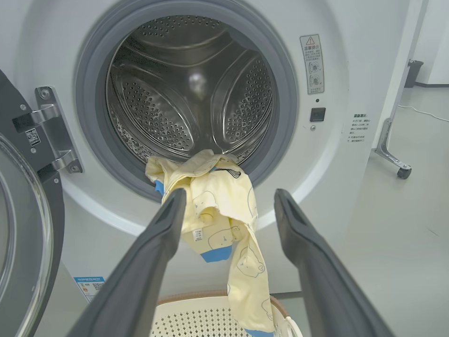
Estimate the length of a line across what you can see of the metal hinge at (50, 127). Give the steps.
True size ~ 12.4 cm
Endpoints: (37, 88), (66, 169)
Size in the image = sqrt((66 - 37)**2 + (169 - 88)**2) = 86 px
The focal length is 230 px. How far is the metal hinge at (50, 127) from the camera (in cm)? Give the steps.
Depth = focal length * true size / size in the image = 230 * 12.4 / 86 = 33.2 cm
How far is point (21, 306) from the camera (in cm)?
23.7
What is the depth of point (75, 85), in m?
0.32
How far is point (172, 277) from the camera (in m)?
0.52
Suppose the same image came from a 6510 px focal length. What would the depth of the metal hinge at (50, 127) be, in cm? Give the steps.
Depth = focal length * true size / size in the image = 6510 * 12.4 / 86 = 938.7 cm
